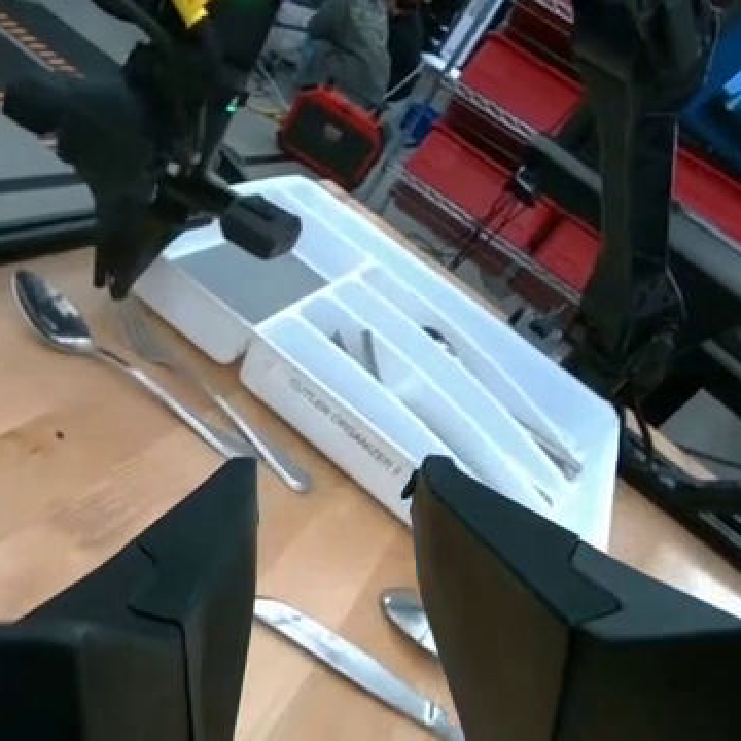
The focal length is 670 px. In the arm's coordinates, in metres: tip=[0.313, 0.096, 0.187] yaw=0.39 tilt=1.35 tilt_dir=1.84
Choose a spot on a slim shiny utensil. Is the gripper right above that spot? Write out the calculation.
Slim shiny utensil: pixel (278, 616)
Spot straight below the gripper: below the image
Offset right in the image ≈ 0.089 m
Offset up in the image ≈ 0.125 m
Image right, in the arm's axes = (cos(yaw), sin(yaw)) = (cos(0.39), sin(0.39)) = (0.925, 0.380)
Image up, in the arm's axes = (-sin(yaw), cos(yaw)) = (-0.380, 0.925)
Move = offset right × image right + offset up × image up = 0.089 × (0.925, 0.380) + 0.125 × (-0.380, 0.925) = (0.035, 0.149) m
New position = tip + move = (0.313, 0.096) + (0.035, 0.149) = (0.348, 0.245) m
Length of the move = √(0.035² + 0.149²) = 0.153 m
Lined up (within 0.02 m)? 0.153 ≥ 0.02, so no
